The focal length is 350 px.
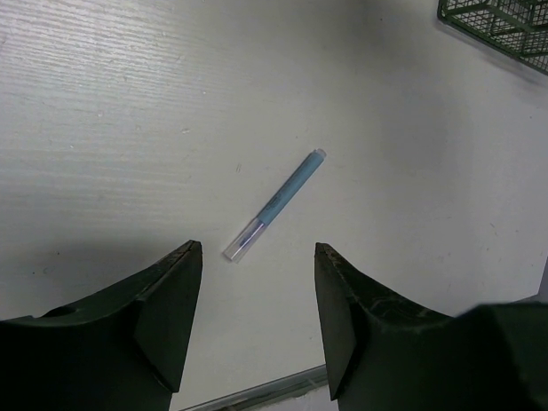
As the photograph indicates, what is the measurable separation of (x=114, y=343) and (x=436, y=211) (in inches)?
16.42

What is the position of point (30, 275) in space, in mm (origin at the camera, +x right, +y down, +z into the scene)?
(-147, 42, 206)

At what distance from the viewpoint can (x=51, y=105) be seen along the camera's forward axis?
0.640 feet

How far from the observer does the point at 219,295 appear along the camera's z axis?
0.281 metres

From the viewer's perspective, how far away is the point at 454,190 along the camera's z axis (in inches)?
16.86

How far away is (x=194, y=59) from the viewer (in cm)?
23.2

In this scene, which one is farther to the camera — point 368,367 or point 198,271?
point 198,271

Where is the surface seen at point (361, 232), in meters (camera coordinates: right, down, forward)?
(0.089, 0.027, 0.354)

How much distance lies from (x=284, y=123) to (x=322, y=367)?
0.256m

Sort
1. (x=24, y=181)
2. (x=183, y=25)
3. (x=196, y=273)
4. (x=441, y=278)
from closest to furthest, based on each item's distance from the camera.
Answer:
(x=196, y=273)
(x=24, y=181)
(x=183, y=25)
(x=441, y=278)

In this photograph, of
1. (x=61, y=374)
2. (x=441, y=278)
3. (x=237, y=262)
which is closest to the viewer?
(x=61, y=374)

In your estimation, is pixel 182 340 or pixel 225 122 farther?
pixel 225 122

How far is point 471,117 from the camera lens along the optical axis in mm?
415

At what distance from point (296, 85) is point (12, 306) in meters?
0.246

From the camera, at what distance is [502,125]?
18.02 inches

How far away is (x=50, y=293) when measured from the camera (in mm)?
214

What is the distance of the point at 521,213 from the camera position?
54.1 cm

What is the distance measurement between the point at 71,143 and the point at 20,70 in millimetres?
44

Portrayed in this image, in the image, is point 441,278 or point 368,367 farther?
point 441,278

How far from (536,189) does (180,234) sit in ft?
1.877

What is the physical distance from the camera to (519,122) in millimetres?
478

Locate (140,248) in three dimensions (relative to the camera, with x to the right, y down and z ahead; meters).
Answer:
(-0.092, 0.030, 0.239)

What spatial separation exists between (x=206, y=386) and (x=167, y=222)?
151 millimetres
